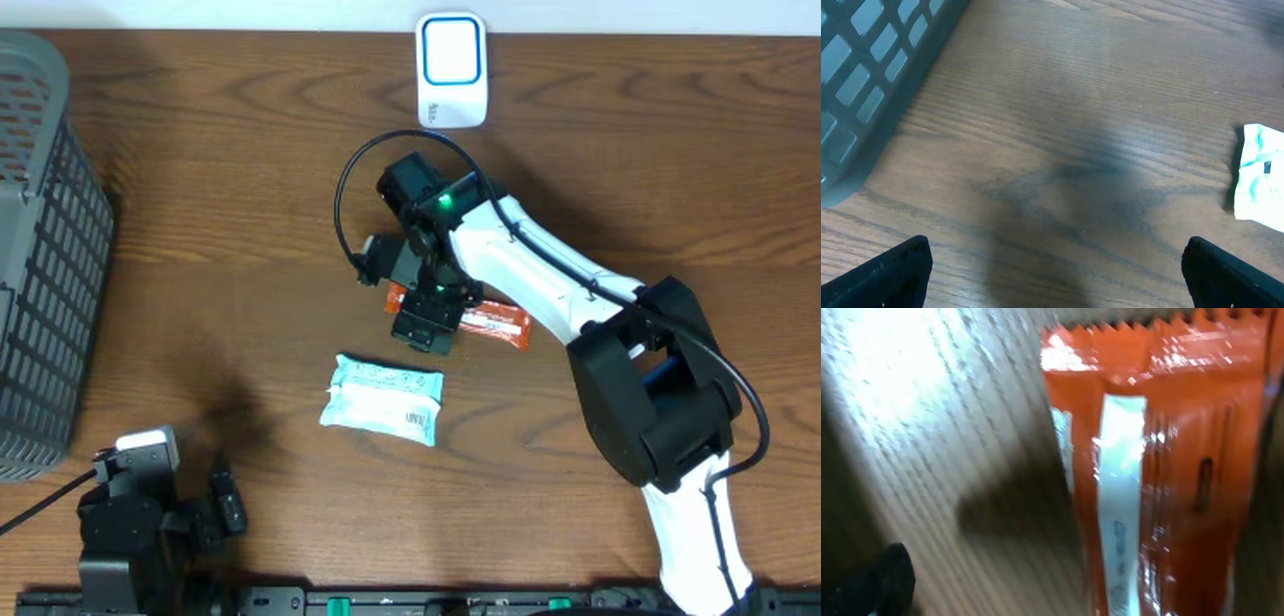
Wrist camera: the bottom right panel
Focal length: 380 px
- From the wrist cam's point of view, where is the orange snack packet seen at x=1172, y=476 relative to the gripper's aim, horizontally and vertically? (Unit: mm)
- 18mm right / 27mm up
